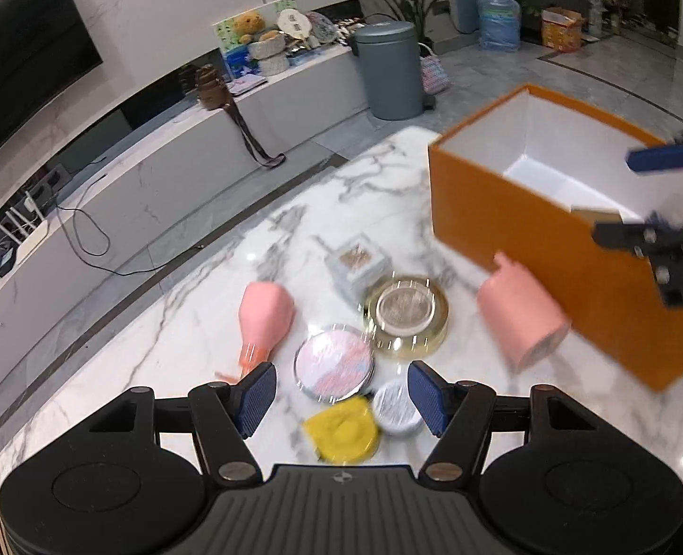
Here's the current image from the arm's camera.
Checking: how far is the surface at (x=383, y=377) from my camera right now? The camera is 28.7 centimetres from the surface at (x=383, y=377).
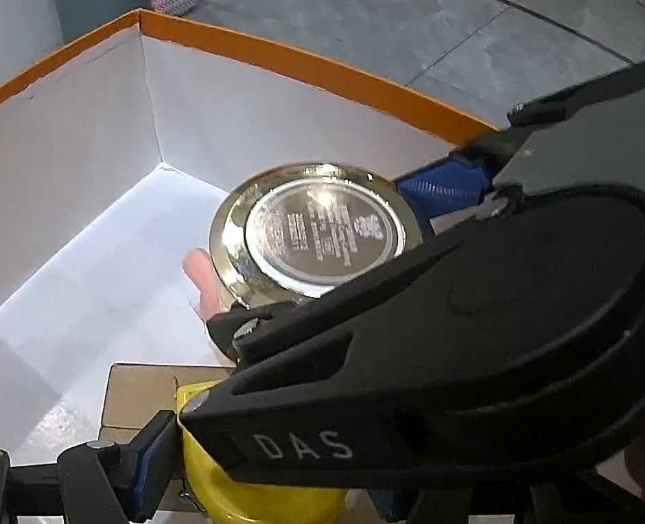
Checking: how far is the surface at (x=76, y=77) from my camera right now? The camera is 22.6 centimetres from the surface at (x=76, y=77).
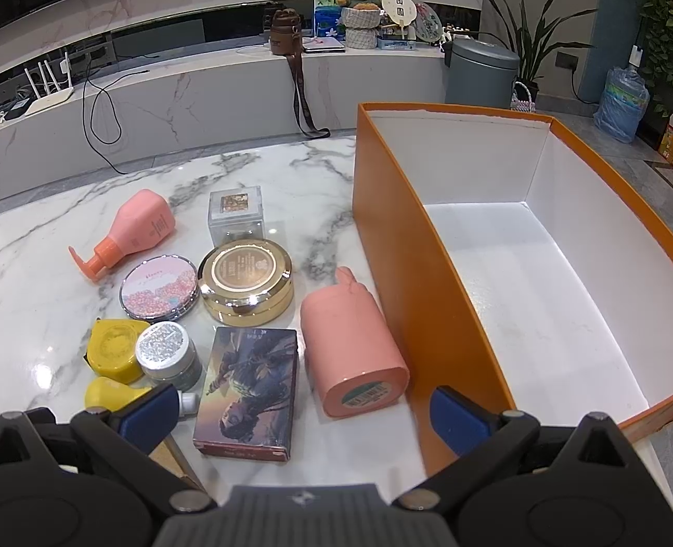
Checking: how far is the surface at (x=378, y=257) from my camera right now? The camera is 30.5 centimetres from the surface at (x=378, y=257).
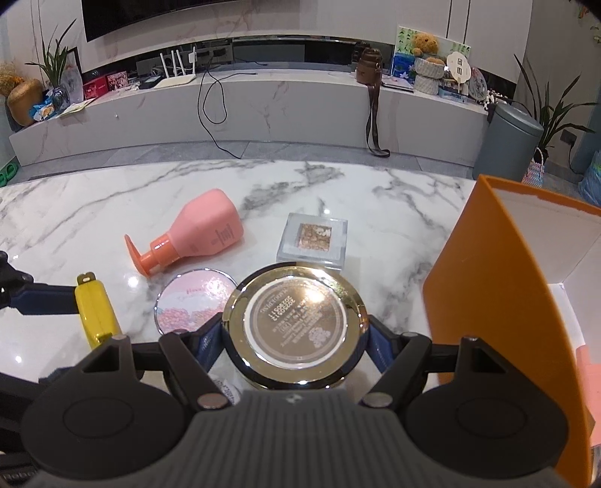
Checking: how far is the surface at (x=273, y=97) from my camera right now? The camera is 108.0 centimetres from the surface at (x=273, y=97).
